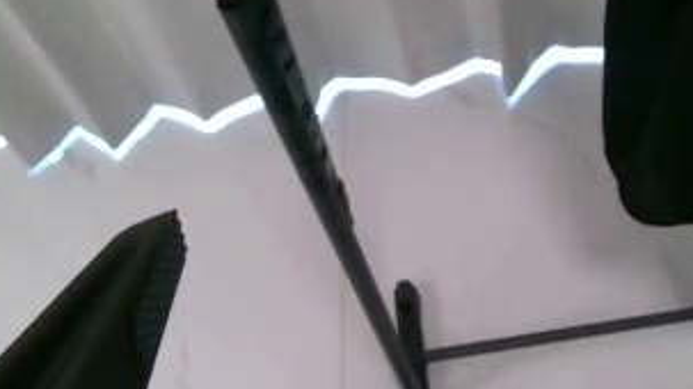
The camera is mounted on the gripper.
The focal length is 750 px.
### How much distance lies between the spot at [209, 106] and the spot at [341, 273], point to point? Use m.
0.47

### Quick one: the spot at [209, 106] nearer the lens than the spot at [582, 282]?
nope

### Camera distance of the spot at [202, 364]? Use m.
1.19

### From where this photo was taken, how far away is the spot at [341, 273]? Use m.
1.24

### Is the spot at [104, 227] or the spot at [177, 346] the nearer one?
spot at [177, 346]

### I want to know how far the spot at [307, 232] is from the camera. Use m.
1.30

